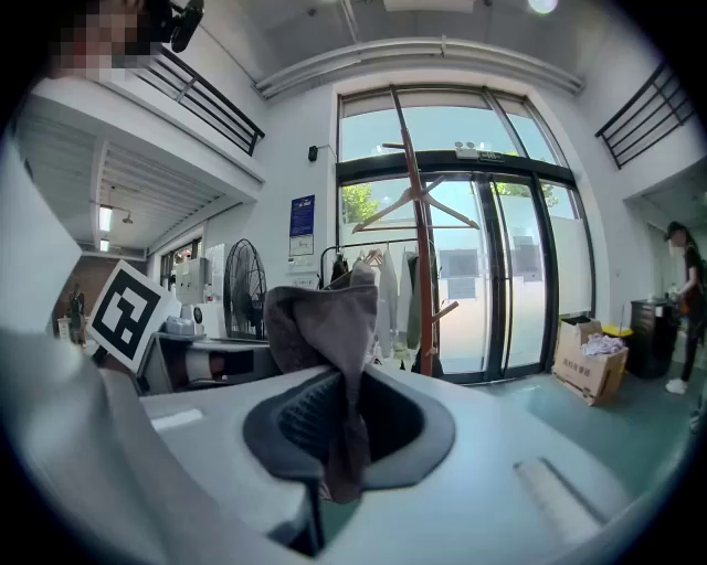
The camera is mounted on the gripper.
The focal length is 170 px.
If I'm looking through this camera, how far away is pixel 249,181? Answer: About 170 centimetres.
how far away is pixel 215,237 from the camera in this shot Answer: About 208 centimetres.
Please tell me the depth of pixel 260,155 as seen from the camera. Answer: About 189 centimetres.
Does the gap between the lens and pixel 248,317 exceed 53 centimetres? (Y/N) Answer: Y.
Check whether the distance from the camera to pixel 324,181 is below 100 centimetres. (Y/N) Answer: N.
